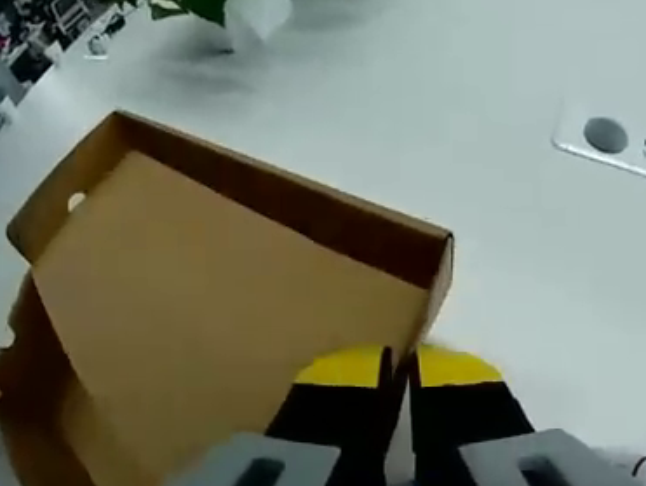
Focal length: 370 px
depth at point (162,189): 9.6 inches.
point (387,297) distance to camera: 6.2 inches.
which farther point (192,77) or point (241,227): Point (192,77).
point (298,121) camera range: 13.5 inches.
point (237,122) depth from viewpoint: 14.7 inches.
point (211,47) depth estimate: 19.5 inches.
